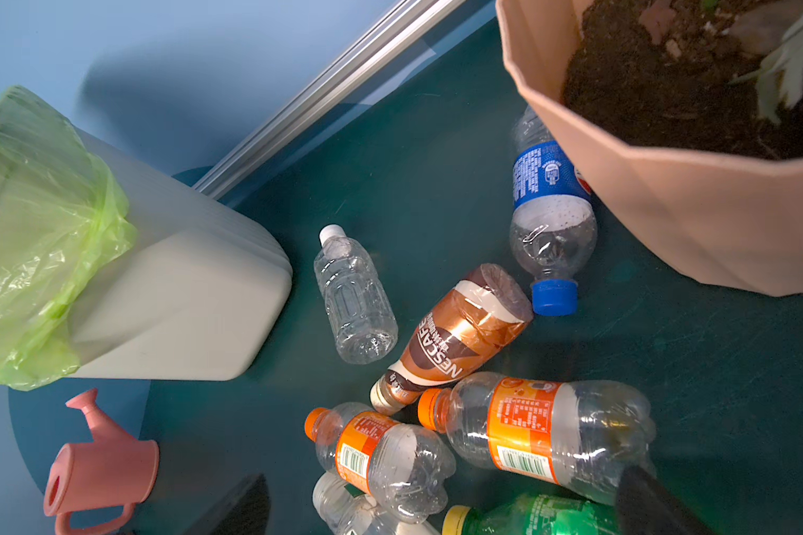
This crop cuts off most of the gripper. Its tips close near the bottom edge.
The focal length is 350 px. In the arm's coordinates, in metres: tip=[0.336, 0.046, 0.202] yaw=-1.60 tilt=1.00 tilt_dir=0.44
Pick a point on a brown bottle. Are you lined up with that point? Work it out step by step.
Brown bottle: at (447, 336)
Going straight down, the gripper lands at: (565, 465)
Offset right in the picture ≈ -0.073 m
Offset up in the picture ≈ 0.081 m
Picture right, in the arm's axes = (cos(yaw), sin(yaw)) = (cos(-1.60), sin(-1.60)) = (-0.029, -1.000)
Picture up, in the arm's axes = (-sin(yaw), cos(yaw)) = (1.000, -0.029)
Move = offset right × picture right + offset up × picture up = -0.073 × (-0.029, -1.000) + 0.081 × (1.000, -0.029) = (0.083, 0.071) m
New position = tip + move = (0.336, 0.046) + (0.083, 0.071) = (0.419, 0.117) m
Length of the move = √(0.083² + 0.071²) = 0.109 m
Lined up (within 0.02 m)? 0.109 ≥ 0.02, so no
